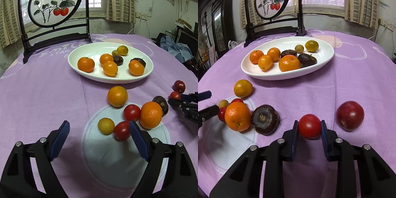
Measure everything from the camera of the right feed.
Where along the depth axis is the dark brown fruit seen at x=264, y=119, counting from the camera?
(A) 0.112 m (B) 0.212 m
(A)
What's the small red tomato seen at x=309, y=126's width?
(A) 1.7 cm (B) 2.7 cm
(B)
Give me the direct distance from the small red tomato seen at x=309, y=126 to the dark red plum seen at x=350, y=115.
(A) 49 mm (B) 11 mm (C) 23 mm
(A)
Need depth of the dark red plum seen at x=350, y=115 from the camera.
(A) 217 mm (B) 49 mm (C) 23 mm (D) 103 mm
(D)
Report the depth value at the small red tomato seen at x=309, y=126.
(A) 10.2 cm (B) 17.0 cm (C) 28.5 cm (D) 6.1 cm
(A)
